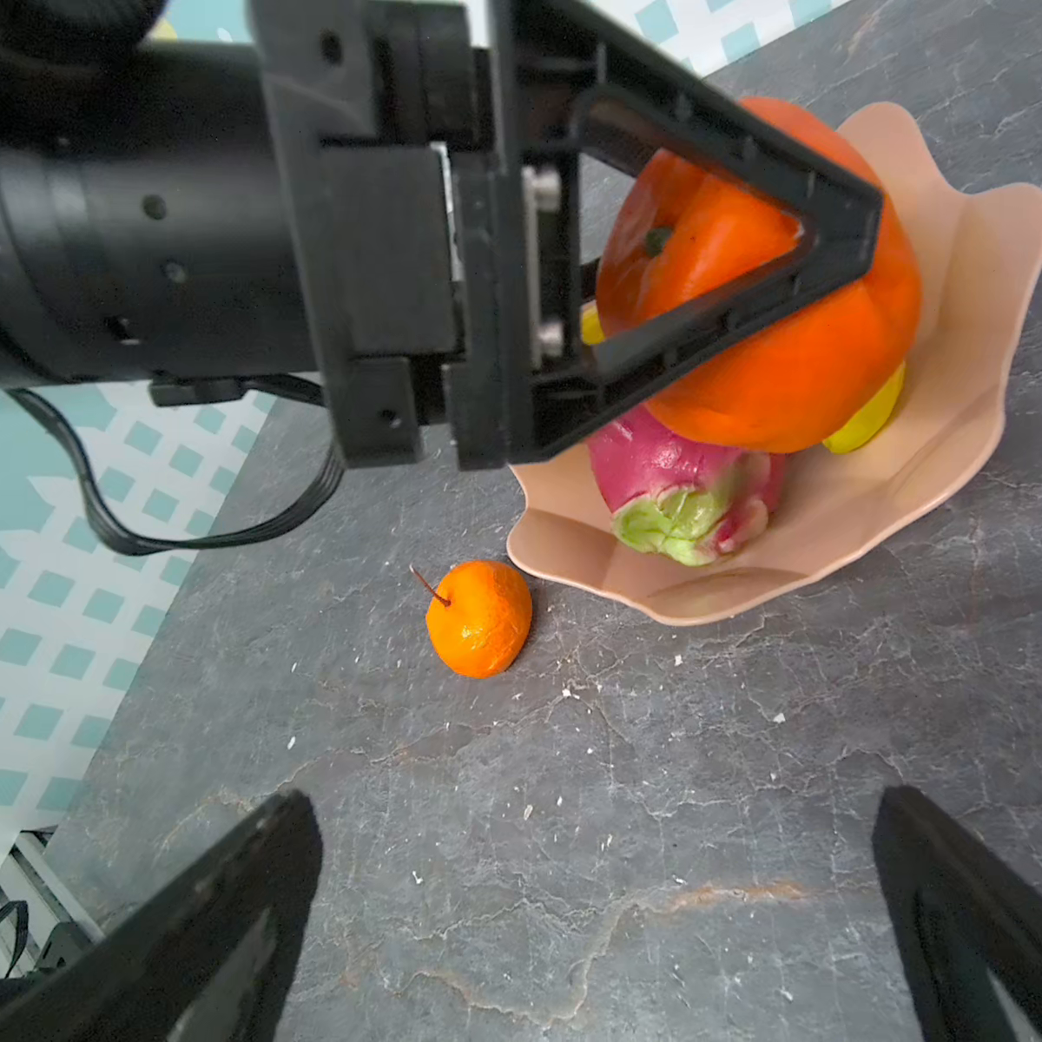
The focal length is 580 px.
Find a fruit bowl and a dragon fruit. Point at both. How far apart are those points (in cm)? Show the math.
Fruit bowl: pixel (950, 436), depth: about 19.8 cm
Dragon fruit: pixel (689, 497), depth: about 21.5 cm
Offset in the image plane: about 8.8 cm
Depth offset = 21.5 - 19.8 = 1.7 cm
Total distance = sqrt(offset in the image plane^2 + depth offset^2) = sqrt(8.8^2 + 1.7^2) = 9.0 cm
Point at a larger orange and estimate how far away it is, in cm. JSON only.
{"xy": [781, 388], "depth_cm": 15.1}
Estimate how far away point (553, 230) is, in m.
0.102
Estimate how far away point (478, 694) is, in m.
0.335
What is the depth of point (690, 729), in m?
0.257
